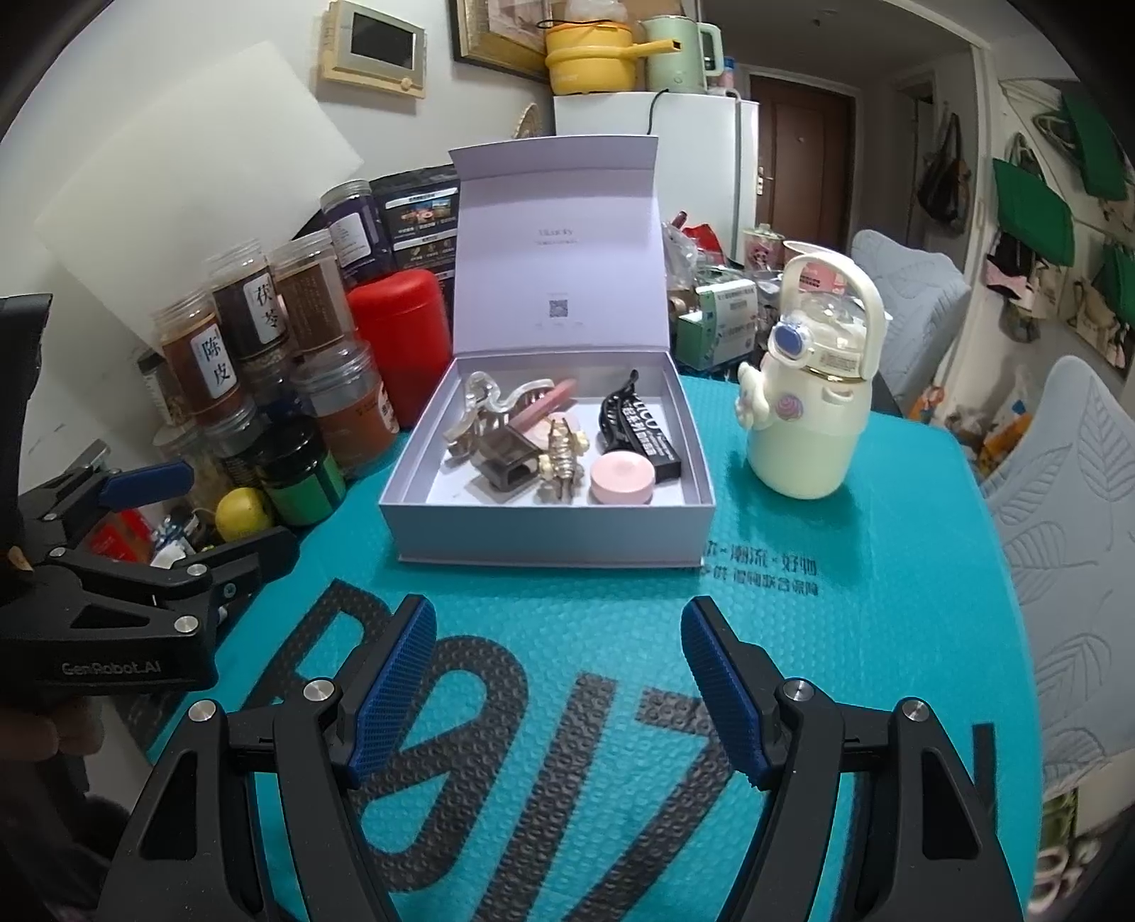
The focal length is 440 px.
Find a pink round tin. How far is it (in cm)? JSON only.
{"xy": [621, 478], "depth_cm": 32.5}
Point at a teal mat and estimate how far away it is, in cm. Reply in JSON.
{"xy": [603, 745], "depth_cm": 20.3}
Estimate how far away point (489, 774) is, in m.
0.193
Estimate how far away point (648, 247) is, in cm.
40.0
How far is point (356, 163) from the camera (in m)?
0.385
